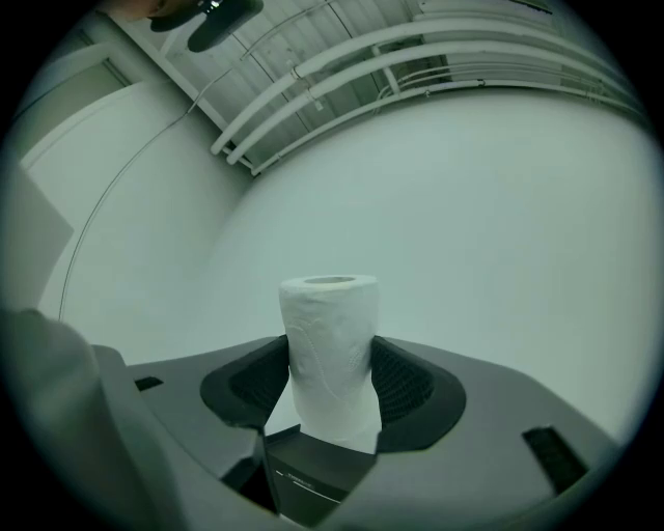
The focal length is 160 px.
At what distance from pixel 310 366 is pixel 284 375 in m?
0.021

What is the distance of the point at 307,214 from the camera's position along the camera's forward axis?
1.632 feet

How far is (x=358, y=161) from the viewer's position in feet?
1.744

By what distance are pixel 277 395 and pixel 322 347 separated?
0.043m

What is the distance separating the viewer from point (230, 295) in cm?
49.3

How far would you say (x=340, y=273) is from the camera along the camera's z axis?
1.051 feet

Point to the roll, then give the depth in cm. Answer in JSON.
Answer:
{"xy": [330, 353], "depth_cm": 7.8}

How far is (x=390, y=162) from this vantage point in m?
0.438

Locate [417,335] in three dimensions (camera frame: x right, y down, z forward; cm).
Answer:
(12.4, 10.6, 20.2)

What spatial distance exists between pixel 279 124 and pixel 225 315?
153.9 cm

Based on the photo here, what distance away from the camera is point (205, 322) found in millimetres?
504

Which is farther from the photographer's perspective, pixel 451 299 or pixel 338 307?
pixel 451 299

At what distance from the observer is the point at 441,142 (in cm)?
37.7

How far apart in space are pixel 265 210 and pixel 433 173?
703 millimetres

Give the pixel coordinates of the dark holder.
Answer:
(310, 472)

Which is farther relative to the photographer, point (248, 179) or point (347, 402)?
point (248, 179)

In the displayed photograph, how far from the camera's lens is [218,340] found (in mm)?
412

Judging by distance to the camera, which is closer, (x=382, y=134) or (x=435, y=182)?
(x=435, y=182)

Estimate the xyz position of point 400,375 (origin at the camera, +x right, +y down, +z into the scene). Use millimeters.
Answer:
(32, 53, 61)
